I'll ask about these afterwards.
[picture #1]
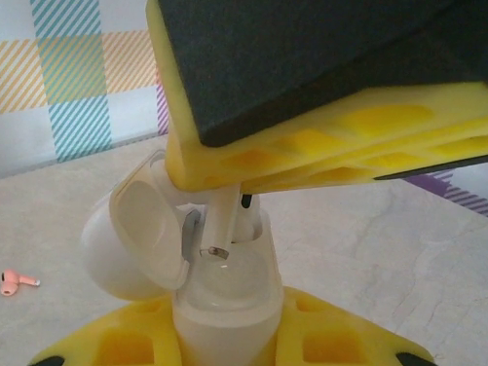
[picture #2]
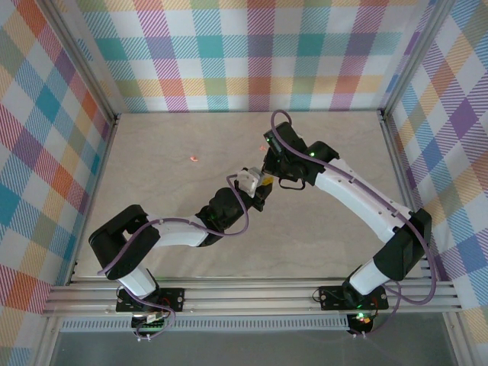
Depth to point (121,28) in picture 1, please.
It's about 53.0 centimeters away.

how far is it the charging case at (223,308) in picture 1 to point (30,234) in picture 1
About 39.7 centimeters.

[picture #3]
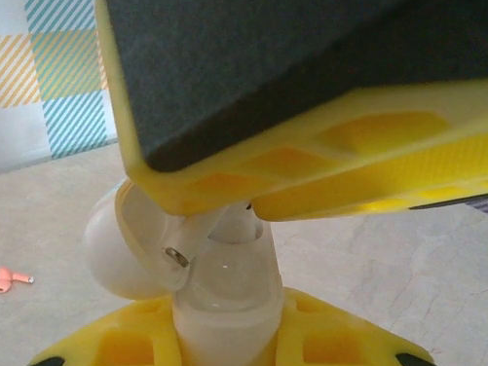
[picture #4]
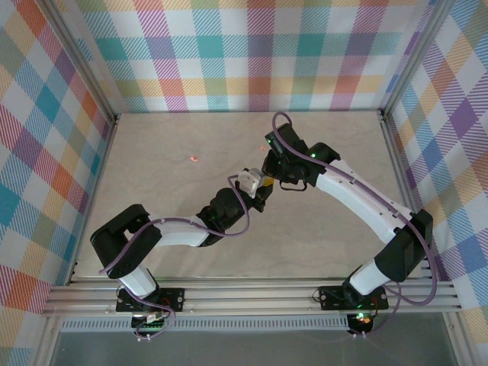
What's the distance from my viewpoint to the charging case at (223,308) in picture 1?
The camera is 6.6 centimeters from the charging case at (223,308) in picture 1.

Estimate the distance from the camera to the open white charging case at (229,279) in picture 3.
7.2 centimeters or so.

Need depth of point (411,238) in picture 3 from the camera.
About 44.5 centimeters.

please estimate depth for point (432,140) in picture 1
5.4 centimeters from the camera.

